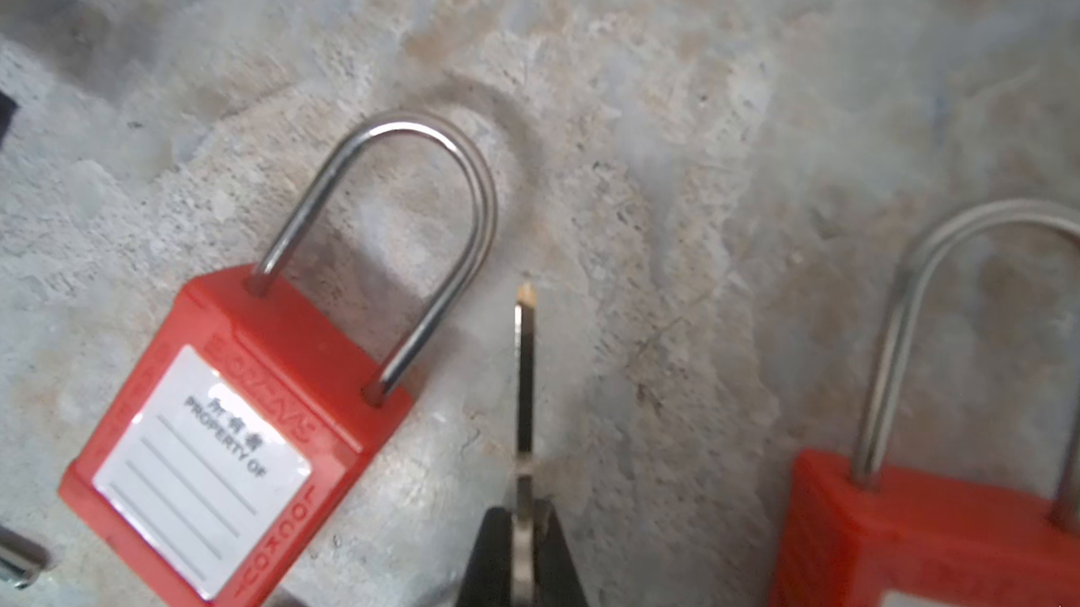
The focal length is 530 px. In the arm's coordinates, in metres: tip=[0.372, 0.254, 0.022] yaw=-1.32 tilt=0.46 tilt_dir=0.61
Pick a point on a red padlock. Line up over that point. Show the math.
Red padlock: at (251, 420)
Spot straight below the gripper: (504, 524)
Offset right in the image ≈ -0.036 m
Offset up in the image ≈ 0.024 m
Image right, in the arm's axes = (cos(yaw), sin(yaw)) = (cos(-1.32), sin(-1.32)) = (0.248, -0.969)
Image up, in the arm's axes = (-sin(yaw), cos(yaw)) = (0.969, 0.248)
Move = offset right * image right + offset up * image up = -0.036 * (0.248, -0.969) + 0.024 * (0.969, 0.248) = (0.014, 0.041) m
New position = tip + move = (0.372, 0.254) + (0.014, 0.041) = (0.386, 0.295) m
Length of the move = sqrt(0.014^2 + 0.041^2) = 0.043 m
Lined up already (within 0.02 m)? 0.043 >= 0.02, so no
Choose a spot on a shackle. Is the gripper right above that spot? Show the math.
Shackle: at (1047, 215)
Spot straight below the gripper: (504, 524)
Offset right in the image ≈ 0.082 m
Offset up in the image ≈ 0.053 m
Image right, in the arm's axes = (cos(yaw), sin(yaw)) = (cos(-1.32), sin(-1.32)) = (0.248, -0.969)
Image up, in the arm's axes = (-sin(yaw), cos(yaw)) = (0.969, 0.248)
Move = offset right * image right + offset up * image up = 0.082 * (0.248, -0.969) + 0.053 * (0.969, 0.248) = (0.072, -0.066) m
New position = tip + move = (0.372, 0.254) + (0.072, -0.066) = (0.444, 0.188) m
Length of the move = sqrt(0.072^2 + (-0.066)^2) = 0.098 m
Lined up (within 0.02 m)? 0.098 >= 0.02, so no
